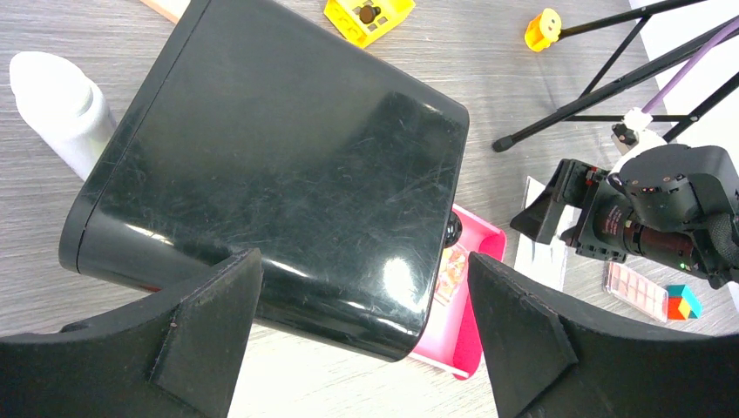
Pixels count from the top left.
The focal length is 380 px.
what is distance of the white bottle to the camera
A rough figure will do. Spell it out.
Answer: twenty-one centimetres
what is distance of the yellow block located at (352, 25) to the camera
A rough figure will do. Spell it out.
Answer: forty-five centimetres
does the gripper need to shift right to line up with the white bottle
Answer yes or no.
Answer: no
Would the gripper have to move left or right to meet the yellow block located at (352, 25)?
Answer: left
